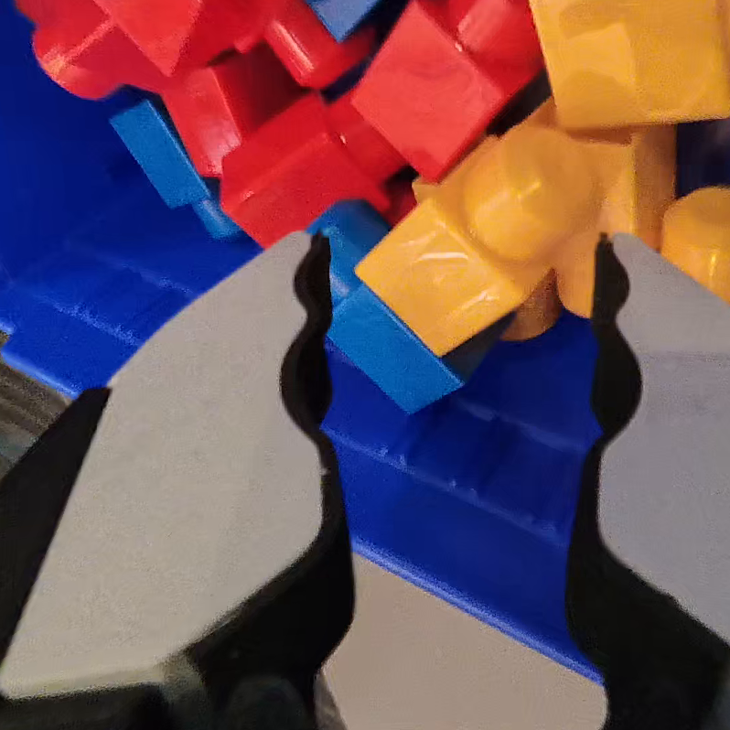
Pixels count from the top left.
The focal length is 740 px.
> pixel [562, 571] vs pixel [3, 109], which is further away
Probably pixel [3, 109].
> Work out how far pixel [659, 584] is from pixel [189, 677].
I get 42 millimeters.
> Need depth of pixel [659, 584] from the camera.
Roughly 67 millimeters.
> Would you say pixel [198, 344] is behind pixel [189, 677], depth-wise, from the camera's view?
Yes.
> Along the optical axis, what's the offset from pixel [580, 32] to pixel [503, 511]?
Close to 56 millimeters.
